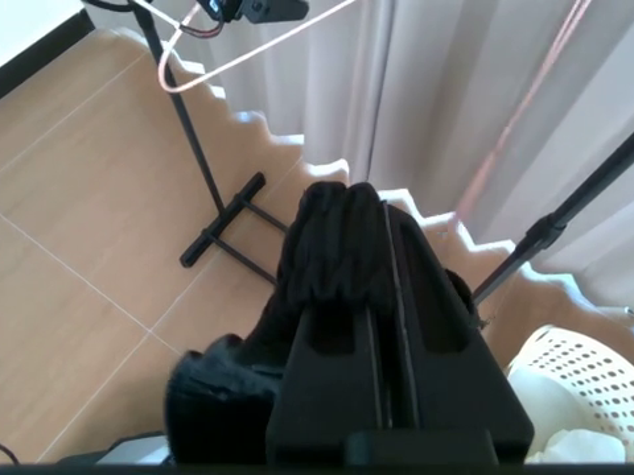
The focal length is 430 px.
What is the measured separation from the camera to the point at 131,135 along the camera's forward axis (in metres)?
1.610

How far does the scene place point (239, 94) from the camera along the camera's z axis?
1.546 metres

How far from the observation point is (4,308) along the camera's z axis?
1.329m

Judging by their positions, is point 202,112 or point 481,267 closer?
point 481,267

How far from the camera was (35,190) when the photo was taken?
1510mm

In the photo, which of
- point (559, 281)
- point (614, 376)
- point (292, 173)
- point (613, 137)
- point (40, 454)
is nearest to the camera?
point (613, 137)

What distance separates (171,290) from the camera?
4.441 feet

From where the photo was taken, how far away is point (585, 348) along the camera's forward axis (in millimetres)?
966

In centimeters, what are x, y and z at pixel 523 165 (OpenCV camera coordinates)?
(49.0, -17.0, 99.1)

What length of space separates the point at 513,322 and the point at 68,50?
1.979 m

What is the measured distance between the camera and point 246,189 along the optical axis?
1459 millimetres

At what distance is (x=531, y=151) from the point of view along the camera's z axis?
948mm

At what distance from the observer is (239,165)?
1.547 meters

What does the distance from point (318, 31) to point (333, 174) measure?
1.803 feet

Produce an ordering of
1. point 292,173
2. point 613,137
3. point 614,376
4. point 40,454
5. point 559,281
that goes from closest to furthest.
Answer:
point 613,137 < point 614,376 < point 40,454 < point 559,281 < point 292,173

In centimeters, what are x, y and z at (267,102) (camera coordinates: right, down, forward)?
(-16.2, -44.8, 143.6)

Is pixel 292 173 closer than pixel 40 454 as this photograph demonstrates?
No

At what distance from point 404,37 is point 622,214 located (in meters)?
0.627

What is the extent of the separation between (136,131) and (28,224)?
480mm

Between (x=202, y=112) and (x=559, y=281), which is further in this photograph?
(x=202, y=112)

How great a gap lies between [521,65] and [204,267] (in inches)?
40.96

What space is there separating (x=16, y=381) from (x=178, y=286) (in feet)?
1.633

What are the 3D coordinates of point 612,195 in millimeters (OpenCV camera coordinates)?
(657, -93, 917)
